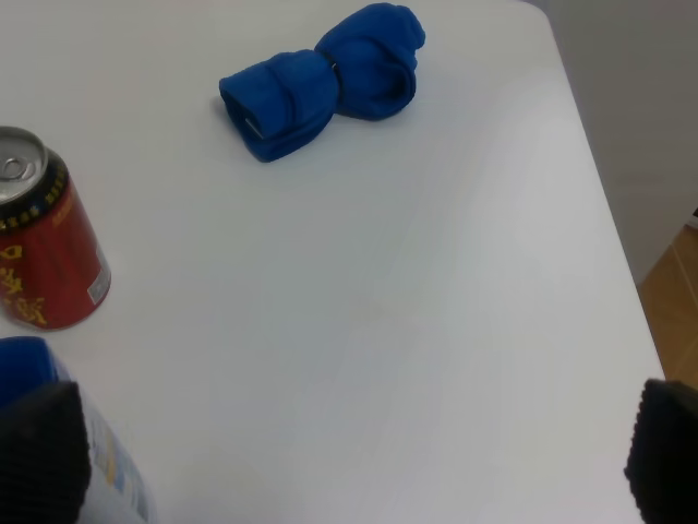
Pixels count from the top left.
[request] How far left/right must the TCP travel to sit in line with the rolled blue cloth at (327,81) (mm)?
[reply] Left by 17 mm
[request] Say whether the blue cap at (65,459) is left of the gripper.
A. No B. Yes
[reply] B
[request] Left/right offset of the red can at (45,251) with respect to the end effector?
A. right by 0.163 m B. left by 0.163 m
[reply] B
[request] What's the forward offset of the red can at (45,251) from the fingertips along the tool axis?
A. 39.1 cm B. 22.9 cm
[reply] B
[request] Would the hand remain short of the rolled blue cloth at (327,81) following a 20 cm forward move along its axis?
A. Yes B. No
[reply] A
